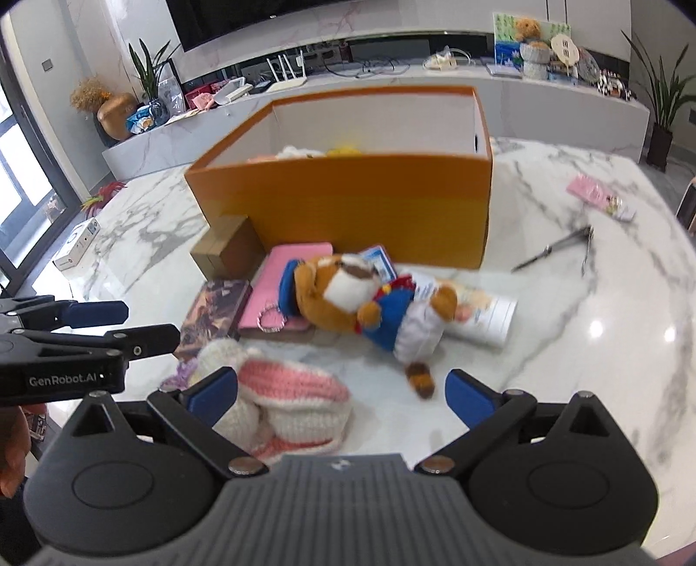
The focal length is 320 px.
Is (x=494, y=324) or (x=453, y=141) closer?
(x=494, y=324)

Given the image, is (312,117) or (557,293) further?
(312,117)

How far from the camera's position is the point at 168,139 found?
165.6 centimetres

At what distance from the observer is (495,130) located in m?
1.196

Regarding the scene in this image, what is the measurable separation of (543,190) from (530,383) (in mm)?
271

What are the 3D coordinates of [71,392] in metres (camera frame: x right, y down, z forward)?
(-0.116, 0.042, 0.099)

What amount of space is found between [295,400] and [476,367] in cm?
13.8

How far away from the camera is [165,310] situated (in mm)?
338

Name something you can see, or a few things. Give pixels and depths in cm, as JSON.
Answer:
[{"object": "pink packet", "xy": [600, 198], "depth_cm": 31.6}, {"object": "small white carton", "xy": [78, 244], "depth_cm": 49.2}, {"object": "plush dog", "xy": [370, 305], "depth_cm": 20.3}, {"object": "knitted pink-and-cream toy", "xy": [283, 405], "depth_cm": 17.7}, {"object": "printed leaflet", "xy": [487, 311], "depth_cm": 22.6}]

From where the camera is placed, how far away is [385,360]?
0.818ft

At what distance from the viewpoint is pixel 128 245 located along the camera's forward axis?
1.522ft

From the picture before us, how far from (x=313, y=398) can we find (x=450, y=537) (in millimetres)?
149

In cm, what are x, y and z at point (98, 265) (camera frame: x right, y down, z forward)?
(-42.8, -5.1, 45.5)

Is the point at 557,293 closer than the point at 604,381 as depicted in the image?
No

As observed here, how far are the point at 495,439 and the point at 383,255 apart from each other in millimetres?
235

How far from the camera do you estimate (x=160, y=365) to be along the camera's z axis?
0.289m

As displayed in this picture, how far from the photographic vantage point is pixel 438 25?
107.3 centimetres

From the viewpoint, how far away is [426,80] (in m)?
1.123
